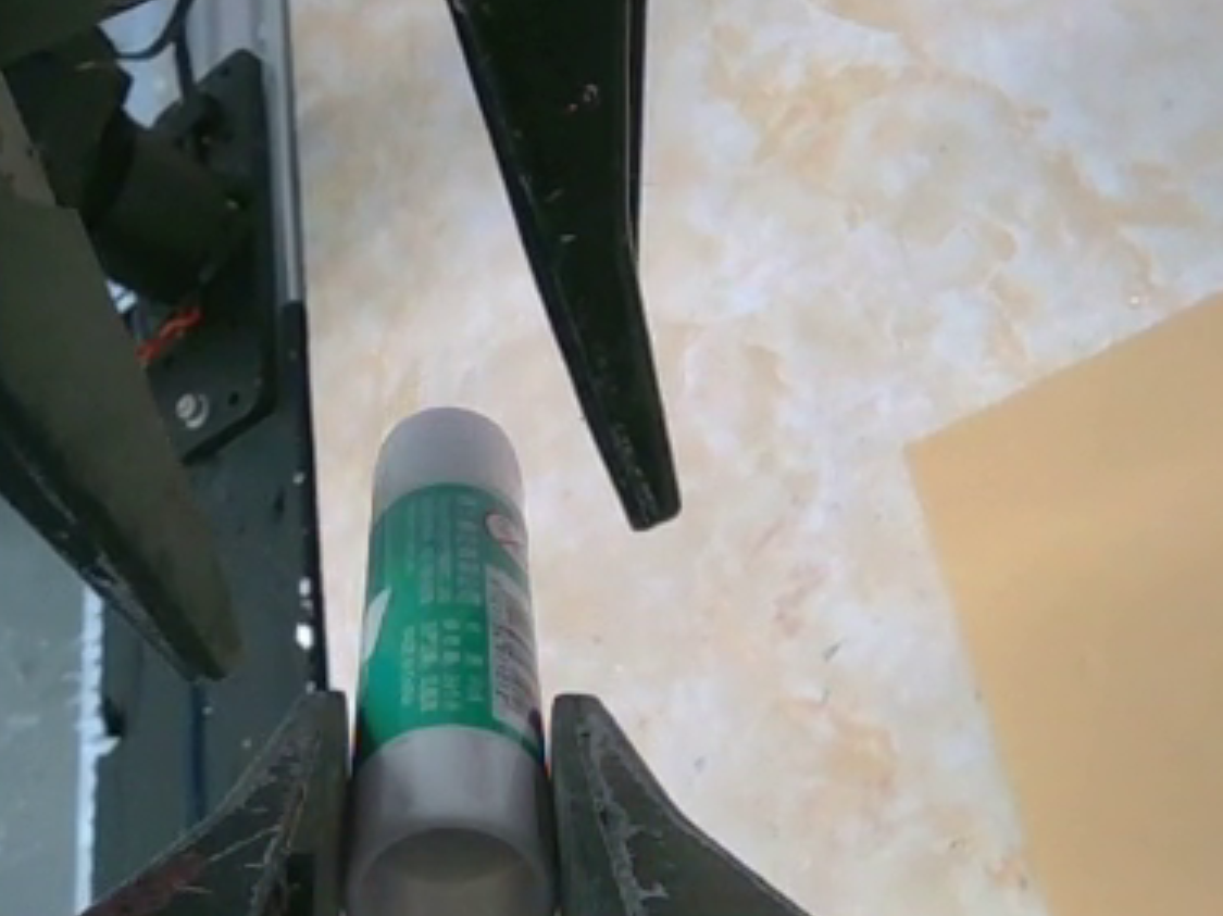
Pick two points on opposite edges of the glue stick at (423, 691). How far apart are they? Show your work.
Real size ≈ 1.8 cm
Endpoints: (357, 691), (539, 691)
Size in pixels = 539 − 357 = 182 px
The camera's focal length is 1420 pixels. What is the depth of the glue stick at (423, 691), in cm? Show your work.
Depth = focal length × real size ÷ size in pixels = 1420 × 1.8 ÷ 182 = 14.0 cm
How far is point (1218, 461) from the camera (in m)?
0.31
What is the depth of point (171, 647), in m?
0.16
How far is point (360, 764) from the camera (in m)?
0.13
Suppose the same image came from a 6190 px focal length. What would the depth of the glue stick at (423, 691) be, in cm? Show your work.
Depth = focal length × real size ÷ size in pixels = 6190 × 1.8 ÷ 182 = 61.2 cm
